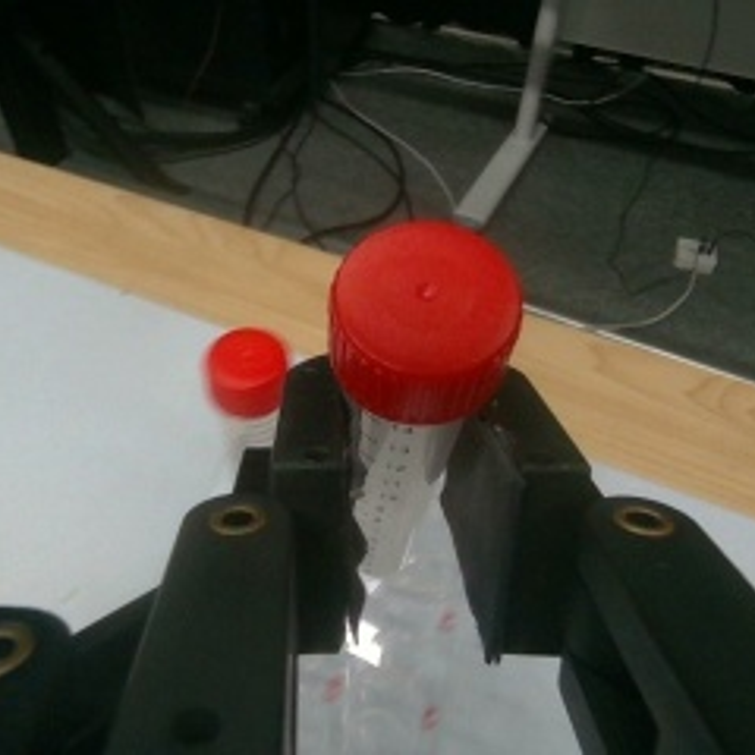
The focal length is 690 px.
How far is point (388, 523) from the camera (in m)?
0.095
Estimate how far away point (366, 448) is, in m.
0.081
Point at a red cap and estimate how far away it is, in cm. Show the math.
Pixel: (246, 353)
Edge pixels: (245, 328), (245, 416)
Apparent size = 416 - 328 = 88 px
Real size ≈ 2.2 cm
Depth = focal length * real size / apparent size = 690 * 2.2 / 88 = 17.3 cm
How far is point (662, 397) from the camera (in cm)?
33.9
